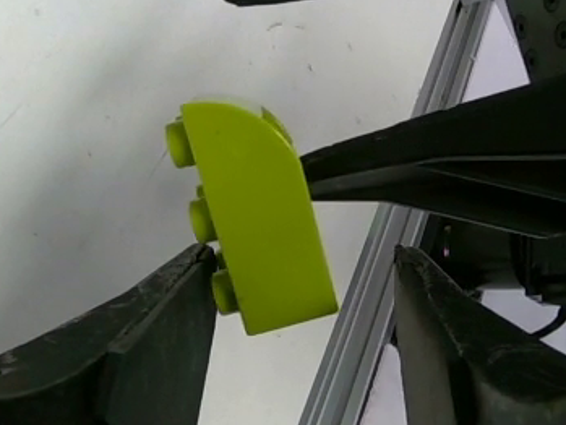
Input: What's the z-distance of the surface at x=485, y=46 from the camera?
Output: ~602 mm
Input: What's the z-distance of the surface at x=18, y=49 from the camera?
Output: ~252 mm
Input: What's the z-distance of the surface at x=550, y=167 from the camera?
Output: ~133 mm
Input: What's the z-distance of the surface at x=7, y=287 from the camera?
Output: ~241 mm
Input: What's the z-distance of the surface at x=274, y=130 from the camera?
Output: ~121 mm
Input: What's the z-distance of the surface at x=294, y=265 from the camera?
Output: ~127 mm
